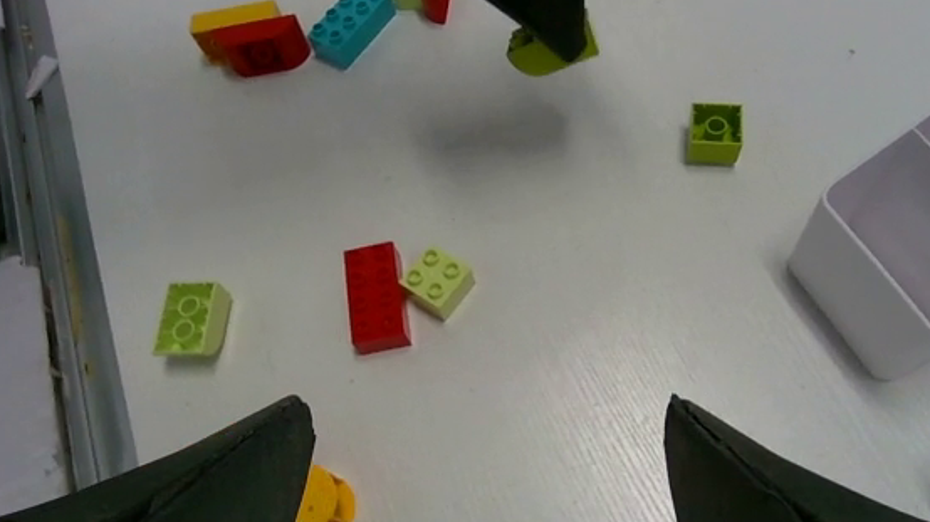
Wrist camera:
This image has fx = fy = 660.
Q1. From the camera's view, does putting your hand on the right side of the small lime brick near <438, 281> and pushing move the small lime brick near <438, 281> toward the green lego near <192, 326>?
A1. yes

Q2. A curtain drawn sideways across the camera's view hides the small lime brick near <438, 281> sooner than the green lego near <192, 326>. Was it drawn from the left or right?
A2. right

